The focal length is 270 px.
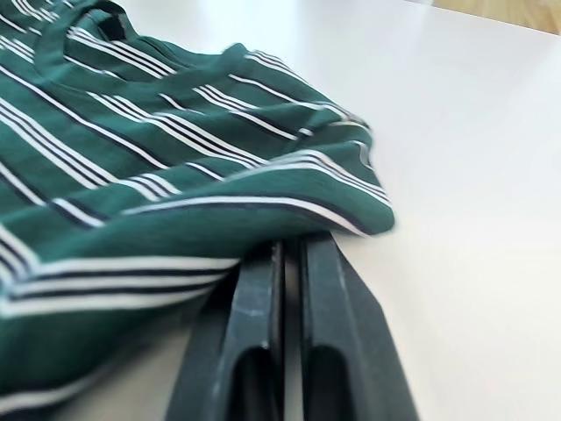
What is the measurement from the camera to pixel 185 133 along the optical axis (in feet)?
0.418

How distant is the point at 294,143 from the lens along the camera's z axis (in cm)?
12.6

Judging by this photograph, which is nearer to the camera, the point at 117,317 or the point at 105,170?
the point at 117,317

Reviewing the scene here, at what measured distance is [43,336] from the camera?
73mm

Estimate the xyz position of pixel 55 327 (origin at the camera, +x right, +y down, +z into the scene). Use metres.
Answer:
(-0.063, 0.029, 0.073)

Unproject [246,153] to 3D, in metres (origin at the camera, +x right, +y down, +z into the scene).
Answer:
(-0.017, -0.032, 0.123)

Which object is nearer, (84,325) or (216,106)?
(84,325)

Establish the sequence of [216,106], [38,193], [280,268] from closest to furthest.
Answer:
[280,268] → [38,193] → [216,106]

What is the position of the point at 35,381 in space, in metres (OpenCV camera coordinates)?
(-0.070, 0.045, 0.073)

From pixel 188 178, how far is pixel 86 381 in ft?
0.248

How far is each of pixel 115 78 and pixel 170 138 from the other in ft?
0.279

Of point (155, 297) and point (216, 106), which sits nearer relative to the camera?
point (155, 297)

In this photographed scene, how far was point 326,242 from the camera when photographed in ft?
0.225

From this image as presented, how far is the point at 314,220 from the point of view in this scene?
7.3cm

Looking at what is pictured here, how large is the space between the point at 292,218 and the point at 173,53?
0.605 feet

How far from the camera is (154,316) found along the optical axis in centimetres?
8.2

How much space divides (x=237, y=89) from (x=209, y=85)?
0.71 inches

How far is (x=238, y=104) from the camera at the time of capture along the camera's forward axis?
6.03 inches

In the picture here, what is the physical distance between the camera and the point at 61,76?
0.168m

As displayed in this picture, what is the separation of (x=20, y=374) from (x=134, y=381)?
0.097 feet

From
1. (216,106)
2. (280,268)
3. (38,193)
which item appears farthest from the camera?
(216,106)

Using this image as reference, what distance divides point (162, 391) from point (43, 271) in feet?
0.168

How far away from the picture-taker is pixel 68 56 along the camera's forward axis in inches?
7.33
